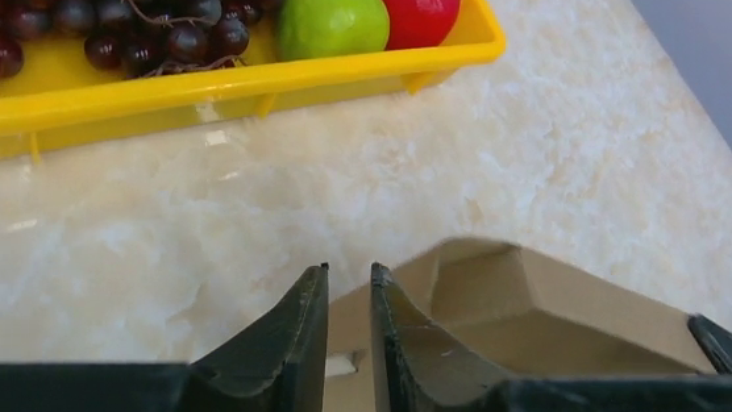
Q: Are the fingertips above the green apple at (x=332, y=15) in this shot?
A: No.
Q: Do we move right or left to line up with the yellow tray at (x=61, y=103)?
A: Relative to the end effector, the yellow tray at (x=61, y=103) falls on the left.
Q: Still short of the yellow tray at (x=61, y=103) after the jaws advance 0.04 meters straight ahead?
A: Yes
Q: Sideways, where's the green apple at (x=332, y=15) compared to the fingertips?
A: The lateral shift required before the jaws line up with the green apple at (x=332, y=15) is 0.010 meters to the left.
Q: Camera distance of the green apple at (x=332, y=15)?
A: The green apple at (x=332, y=15) has a depth from the camera of 0.300 meters.
